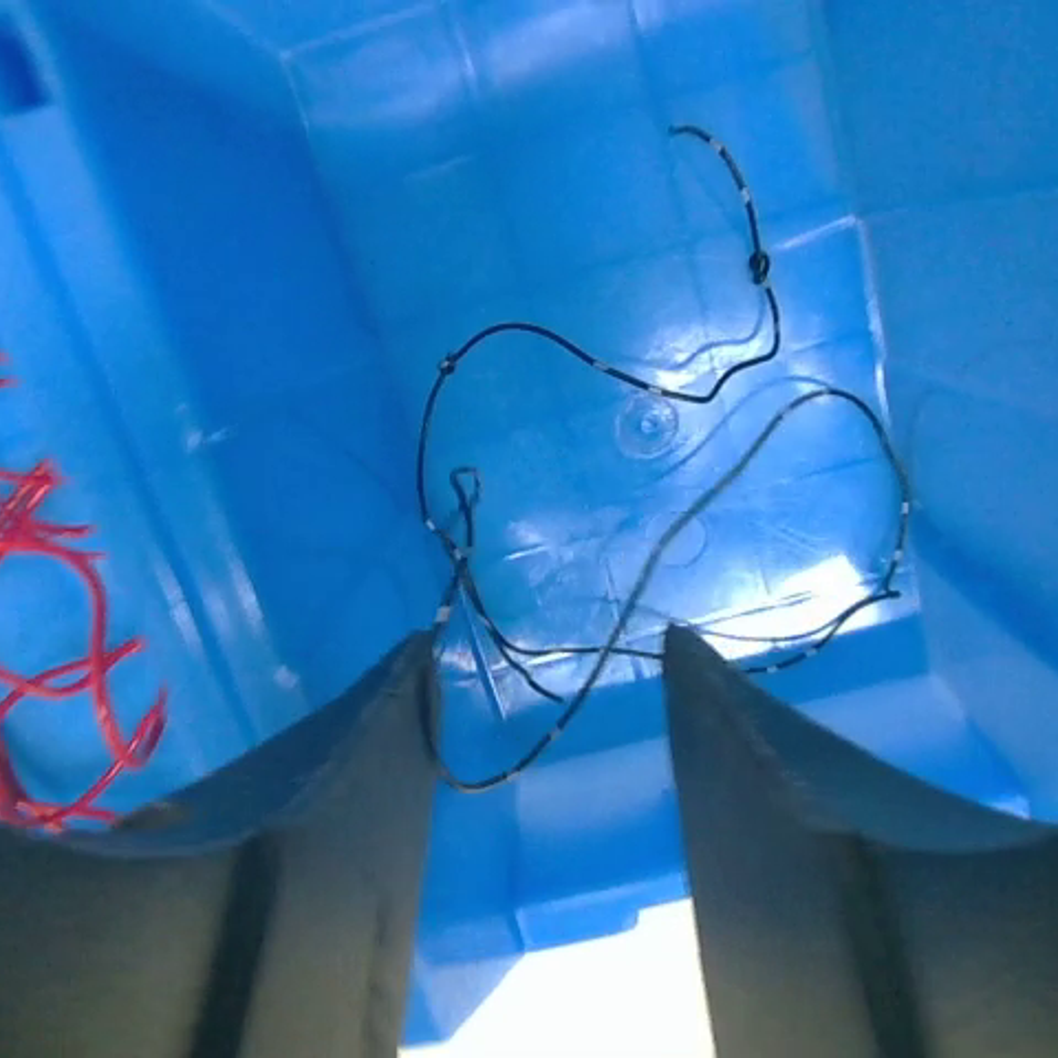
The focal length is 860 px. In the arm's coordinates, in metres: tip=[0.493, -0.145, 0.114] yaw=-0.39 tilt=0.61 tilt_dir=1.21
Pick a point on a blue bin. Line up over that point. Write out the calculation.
Blue bin: at (230, 214)
Going straight down, the gripper lands at: (563, 516)
Error right in the picture ≈ -0.057 m
Error up in the picture ≈ 0.073 m
Picture right, in the arm's axes = (cos(yaw), sin(yaw)) = (cos(-0.39), sin(-0.39)) = (0.925, -0.380)
Picture up, in the arm's axes = (-sin(yaw), cos(yaw)) = (0.380, 0.925)
Move = error right · picture right + error up · picture up = -0.057 · (0.925, -0.380) + 0.073 · (0.380, 0.925) = (-0.025, 0.089) m
Goal = tip + move = (0.493, -0.145) + (-0.025, 0.089) = (0.468, -0.056) m
Distance to move = √((-0.025)² + 0.089²) = 0.092 m
Lined up to begin with (within 0.02 m)? 0.092 ≥ 0.02, so no
